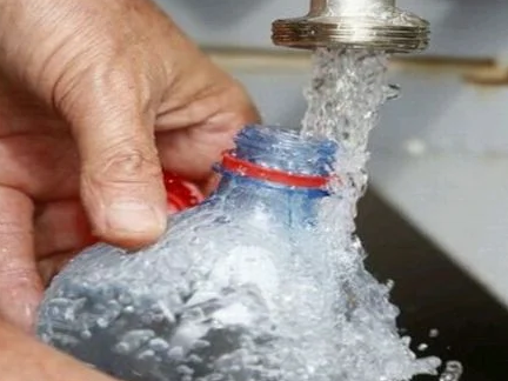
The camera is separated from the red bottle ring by 28.1 in.
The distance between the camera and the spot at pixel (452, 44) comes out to 33.9 in.
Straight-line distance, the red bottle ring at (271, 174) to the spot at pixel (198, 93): 4.7 in.
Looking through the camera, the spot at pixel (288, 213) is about 28.4 in away.
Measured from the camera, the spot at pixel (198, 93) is 32.5 in away.
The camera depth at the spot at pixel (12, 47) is 30.5 in.
